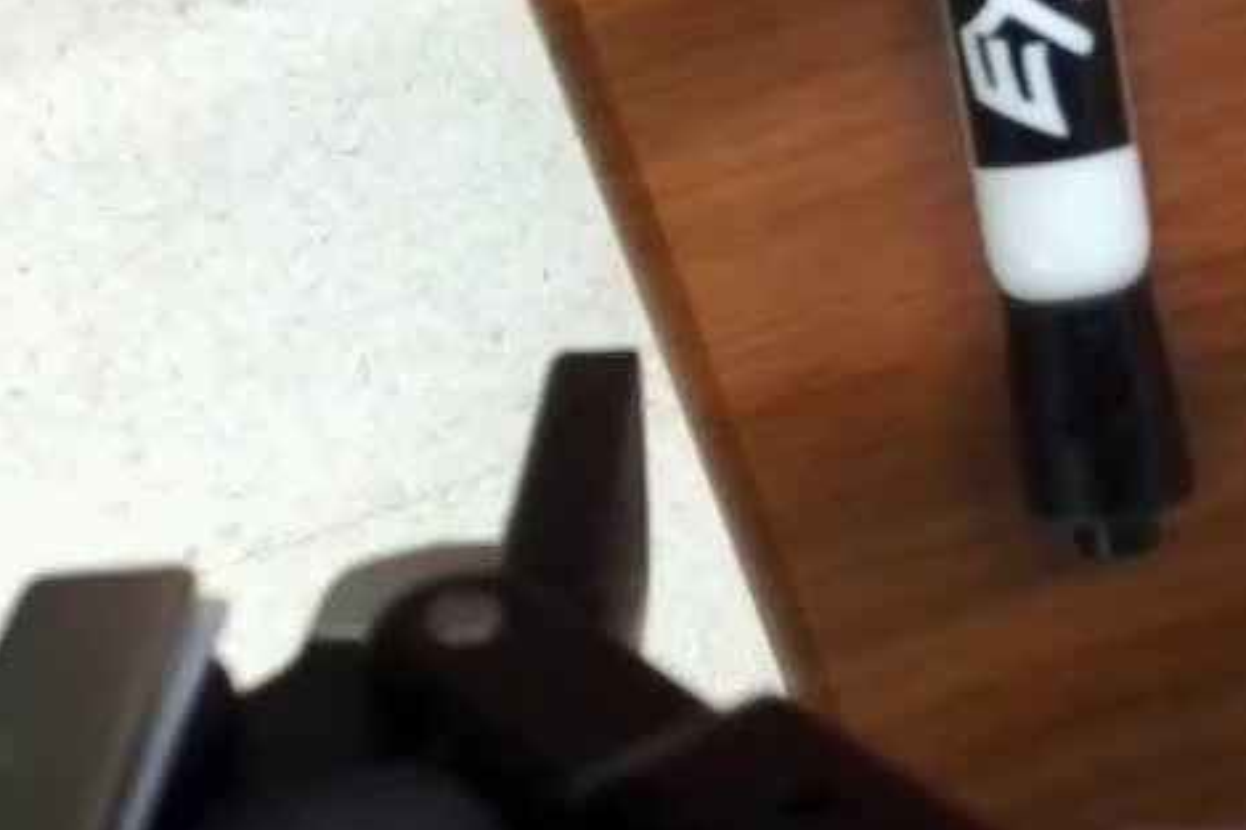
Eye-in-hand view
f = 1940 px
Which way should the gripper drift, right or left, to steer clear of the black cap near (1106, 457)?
left
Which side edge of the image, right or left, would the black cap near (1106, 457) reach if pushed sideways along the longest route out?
left
